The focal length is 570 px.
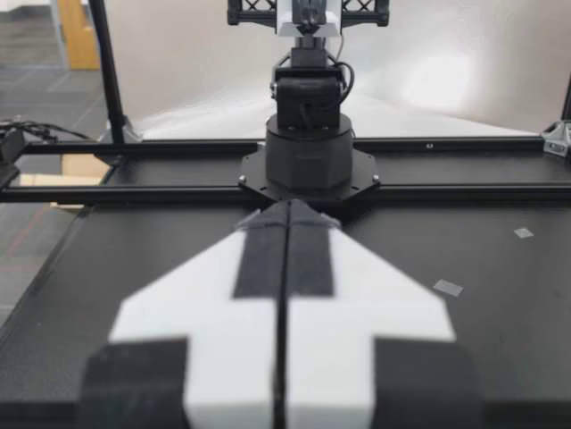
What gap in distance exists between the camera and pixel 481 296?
0.624 m

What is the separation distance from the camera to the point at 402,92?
3.523 ft

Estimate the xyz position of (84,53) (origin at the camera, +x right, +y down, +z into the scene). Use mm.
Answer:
(-1461, -1250, 4180)

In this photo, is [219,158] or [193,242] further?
[219,158]

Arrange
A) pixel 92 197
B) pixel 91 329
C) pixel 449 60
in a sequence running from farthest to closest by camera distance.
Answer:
1. pixel 449 60
2. pixel 92 197
3. pixel 91 329

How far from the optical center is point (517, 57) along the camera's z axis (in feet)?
3.313

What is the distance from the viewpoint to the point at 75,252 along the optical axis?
2.375 feet

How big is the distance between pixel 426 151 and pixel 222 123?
14.72 inches

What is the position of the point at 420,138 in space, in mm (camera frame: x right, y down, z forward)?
(243, -150, 1003)

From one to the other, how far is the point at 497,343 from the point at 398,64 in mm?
642

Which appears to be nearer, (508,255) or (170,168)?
(508,255)

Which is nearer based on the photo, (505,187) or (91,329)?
(91,329)

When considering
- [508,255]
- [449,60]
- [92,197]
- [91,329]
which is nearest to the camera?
[91,329]

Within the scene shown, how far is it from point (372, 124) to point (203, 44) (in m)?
0.338

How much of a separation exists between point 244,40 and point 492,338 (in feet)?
2.204

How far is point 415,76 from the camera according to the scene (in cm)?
105.5

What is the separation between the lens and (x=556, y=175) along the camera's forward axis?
0.904 m

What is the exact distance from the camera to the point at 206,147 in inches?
39.65

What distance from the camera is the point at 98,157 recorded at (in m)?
1.010

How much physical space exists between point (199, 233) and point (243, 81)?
39.1cm

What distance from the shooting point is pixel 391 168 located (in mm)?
935

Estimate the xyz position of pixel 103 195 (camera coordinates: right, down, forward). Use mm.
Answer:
(-266, -41, 841)
